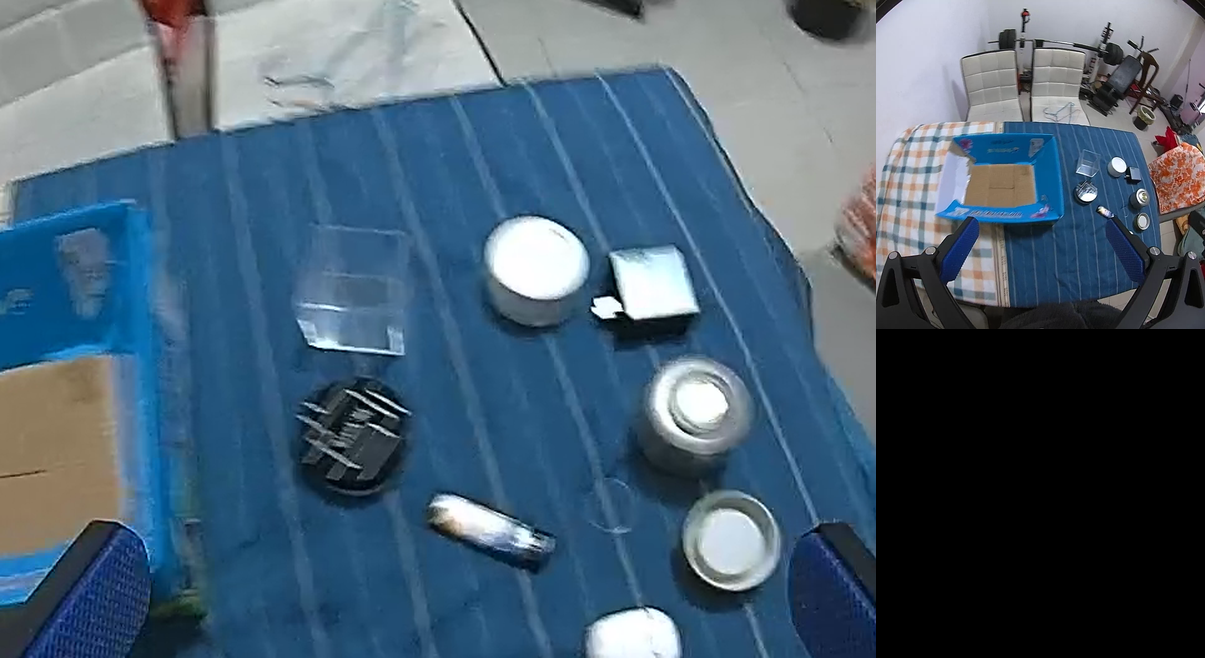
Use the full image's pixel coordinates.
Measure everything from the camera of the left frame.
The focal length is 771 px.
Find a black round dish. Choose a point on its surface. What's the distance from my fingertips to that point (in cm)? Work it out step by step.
Where the fingertips would meet: at (469, 520), depth ~ 12.9 cm
Black round dish: at (355, 440), depth ~ 48.4 cm
Forward = object depth - fingertip depth = 48.4 - 12.9 = 35.5 cm
Right of the fingertips ~ -7.1 cm
Down from the fingertips ~ 4.8 cm
Total distance = sqrt(forward**2 + right**2 + down**2) = sqrt(35.5**2 + (-7.1)**2 + 4.8**2) = 36.5 cm
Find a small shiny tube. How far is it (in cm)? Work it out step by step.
Position in the image: (495, 528)
Opposite edges: (429, 505), (549, 558)
Size in the image = sqrt((549 - 429)**2 + (558 - 505)**2) = 131 px
True size ~ 8.4 cm
Distance = focal length * true size / size in the image = 771 * 8.4 / 131 = 49.4 cm
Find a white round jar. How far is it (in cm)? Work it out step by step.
Position in the image: (535, 268)
Opposite edges: (538, 217), (538, 327)
Size in the image = 327 - 217 = 110 px
True size ~ 8.0 cm
Distance = focal length * true size / size in the image = 771 * 8.0 / 110 = 56.1 cm
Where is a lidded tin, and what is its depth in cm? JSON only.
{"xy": [731, 541], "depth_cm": 45.2}
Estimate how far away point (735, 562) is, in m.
0.444
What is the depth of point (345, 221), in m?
0.596
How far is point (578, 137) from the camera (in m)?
0.638
